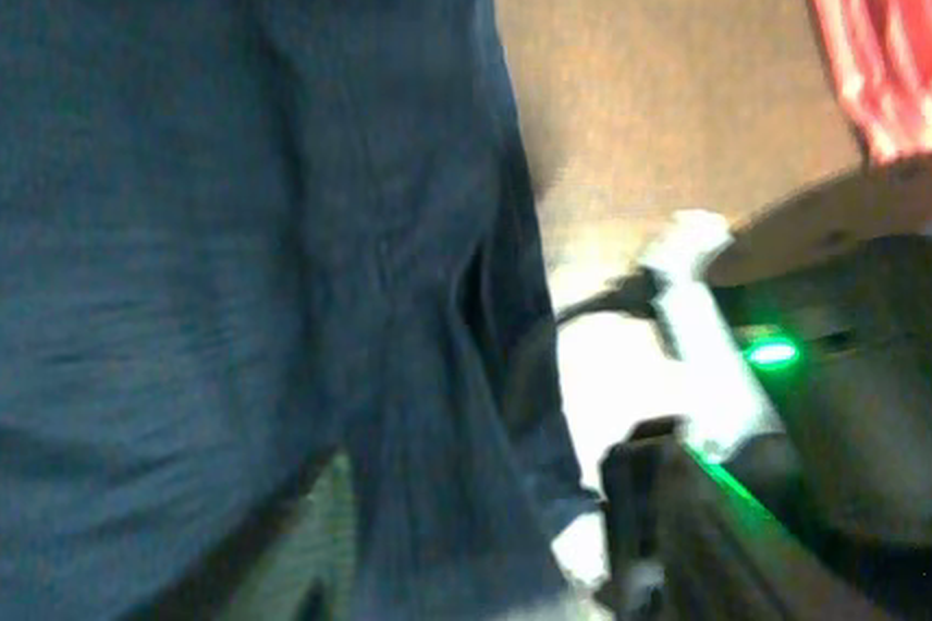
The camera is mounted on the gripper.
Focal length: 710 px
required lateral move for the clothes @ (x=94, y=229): left
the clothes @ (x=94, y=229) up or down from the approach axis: down
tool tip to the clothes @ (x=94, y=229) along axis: 13 cm
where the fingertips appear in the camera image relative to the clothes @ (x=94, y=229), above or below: below
